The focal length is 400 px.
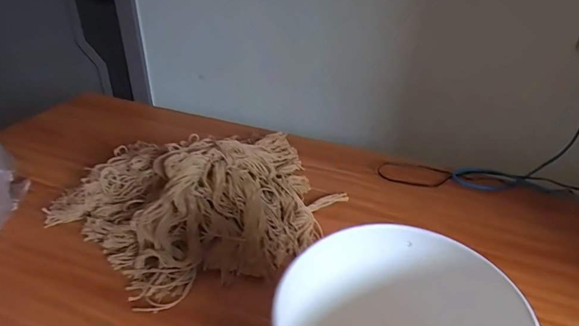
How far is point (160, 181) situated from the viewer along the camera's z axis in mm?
541

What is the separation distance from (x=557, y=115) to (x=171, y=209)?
2.555ft

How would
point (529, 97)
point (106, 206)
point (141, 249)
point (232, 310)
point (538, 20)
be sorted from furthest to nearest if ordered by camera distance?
point (529, 97) → point (538, 20) → point (106, 206) → point (141, 249) → point (232, 310)

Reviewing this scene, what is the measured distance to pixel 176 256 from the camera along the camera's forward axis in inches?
18.42

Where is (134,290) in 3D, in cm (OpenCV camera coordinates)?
(-16.8, 13.8, 44.2)

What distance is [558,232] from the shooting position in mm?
531

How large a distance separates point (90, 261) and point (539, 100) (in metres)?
0.854

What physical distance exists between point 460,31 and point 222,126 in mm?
516

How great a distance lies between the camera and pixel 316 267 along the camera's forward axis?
29.7cm

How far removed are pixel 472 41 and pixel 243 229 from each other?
62.4 cm

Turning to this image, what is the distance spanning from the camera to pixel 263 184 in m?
0.558

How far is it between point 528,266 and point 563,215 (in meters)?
0.142

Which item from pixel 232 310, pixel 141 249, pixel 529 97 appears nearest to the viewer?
pixel 232 310

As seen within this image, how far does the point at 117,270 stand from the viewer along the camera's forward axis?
0.468 metres

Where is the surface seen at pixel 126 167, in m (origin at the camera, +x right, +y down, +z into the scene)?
(-0.225, 0.006, 0.565)

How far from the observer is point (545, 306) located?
1.417 ft

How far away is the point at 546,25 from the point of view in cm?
70.4

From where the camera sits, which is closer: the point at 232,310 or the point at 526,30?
the point at 232,310

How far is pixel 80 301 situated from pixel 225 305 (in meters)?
0.154

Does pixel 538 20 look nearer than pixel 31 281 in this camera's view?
No

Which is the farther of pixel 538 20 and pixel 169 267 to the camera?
pixel 538 20

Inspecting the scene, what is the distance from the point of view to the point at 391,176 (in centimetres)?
65.8

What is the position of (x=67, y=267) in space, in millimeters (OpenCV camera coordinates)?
(-258, 122, 479)
